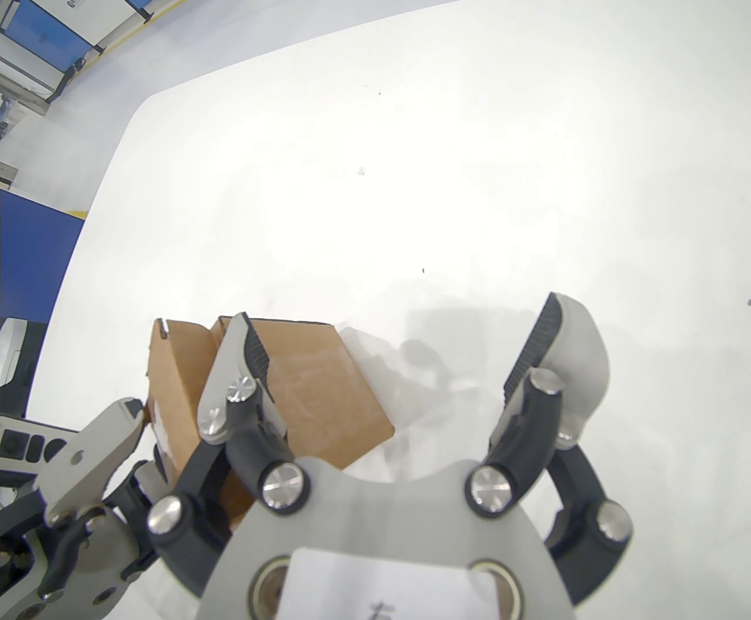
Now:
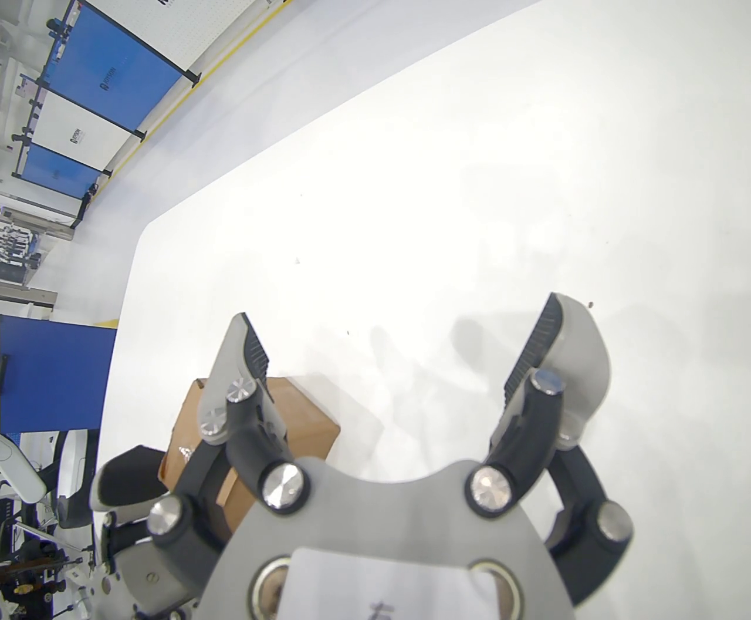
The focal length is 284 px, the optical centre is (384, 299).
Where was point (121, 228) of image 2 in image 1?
[102, 114]
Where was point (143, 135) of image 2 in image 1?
[149, 16]
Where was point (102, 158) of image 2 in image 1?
[97, 32]
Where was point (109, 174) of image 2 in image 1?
[100, 51]
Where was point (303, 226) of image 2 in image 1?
[380, 130]
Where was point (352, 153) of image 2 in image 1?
[466, 56]
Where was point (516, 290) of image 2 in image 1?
[674, 263]
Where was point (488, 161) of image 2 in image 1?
[657, 107]
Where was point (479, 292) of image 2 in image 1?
[624, 254]
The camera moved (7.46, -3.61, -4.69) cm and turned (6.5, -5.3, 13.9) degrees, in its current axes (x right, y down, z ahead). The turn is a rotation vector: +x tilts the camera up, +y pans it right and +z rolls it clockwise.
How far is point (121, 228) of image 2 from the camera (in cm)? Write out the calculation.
In image 1: (102, 114)
Lens distortion: too large to triangulate
Depth by eye ≈ 308.4 cm
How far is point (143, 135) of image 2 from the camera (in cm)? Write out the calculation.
In image 1: (149, 16)
Lens distortion: too large to triangulate
Depth by eye ≈ 351.5 cm
